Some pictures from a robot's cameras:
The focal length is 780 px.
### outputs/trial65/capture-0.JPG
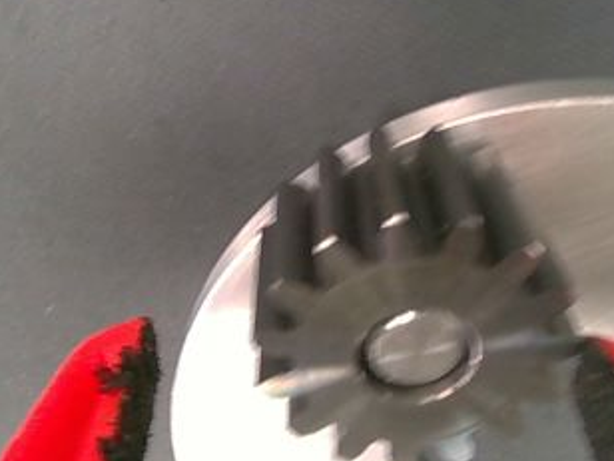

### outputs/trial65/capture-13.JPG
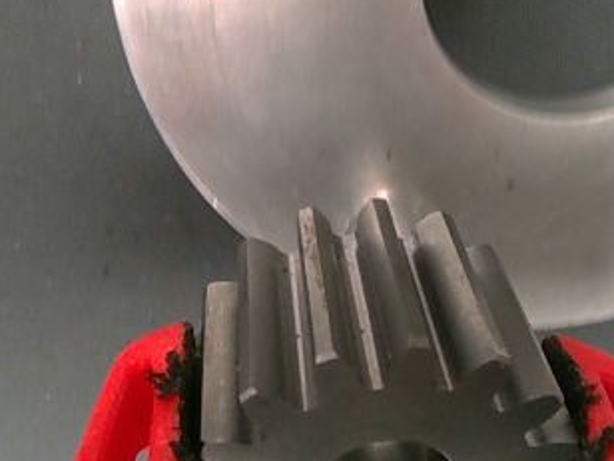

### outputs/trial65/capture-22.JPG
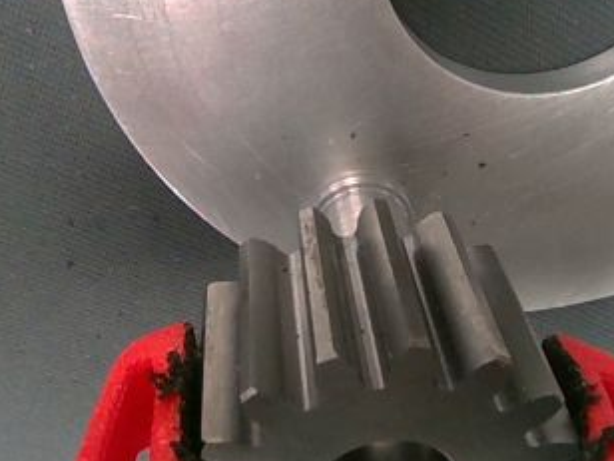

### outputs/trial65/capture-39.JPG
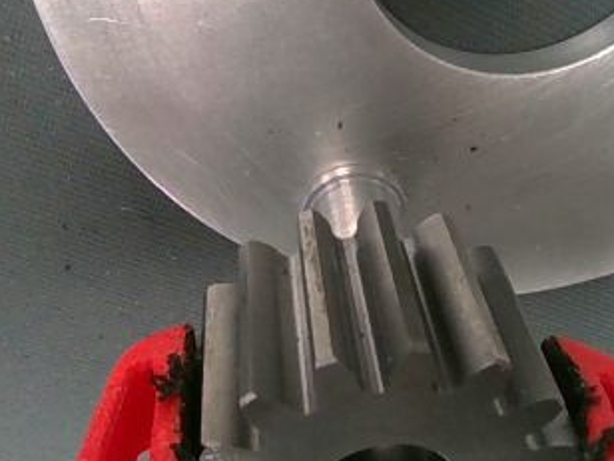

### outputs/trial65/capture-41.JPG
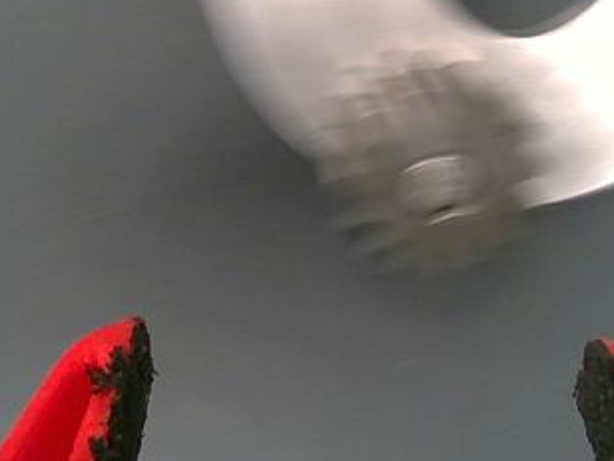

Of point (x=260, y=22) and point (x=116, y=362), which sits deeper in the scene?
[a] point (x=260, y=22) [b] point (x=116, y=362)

a

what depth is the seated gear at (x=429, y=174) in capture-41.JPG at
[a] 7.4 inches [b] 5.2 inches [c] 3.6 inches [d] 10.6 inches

a

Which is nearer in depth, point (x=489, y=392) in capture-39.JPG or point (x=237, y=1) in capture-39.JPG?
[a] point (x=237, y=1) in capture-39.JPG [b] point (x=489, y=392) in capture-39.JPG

b

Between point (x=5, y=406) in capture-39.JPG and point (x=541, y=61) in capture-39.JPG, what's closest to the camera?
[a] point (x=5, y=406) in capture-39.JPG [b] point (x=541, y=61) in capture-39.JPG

b

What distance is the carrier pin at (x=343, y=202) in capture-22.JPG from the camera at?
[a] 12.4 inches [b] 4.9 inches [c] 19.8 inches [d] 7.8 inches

b

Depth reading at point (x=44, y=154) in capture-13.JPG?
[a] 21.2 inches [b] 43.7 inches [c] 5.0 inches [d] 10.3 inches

c

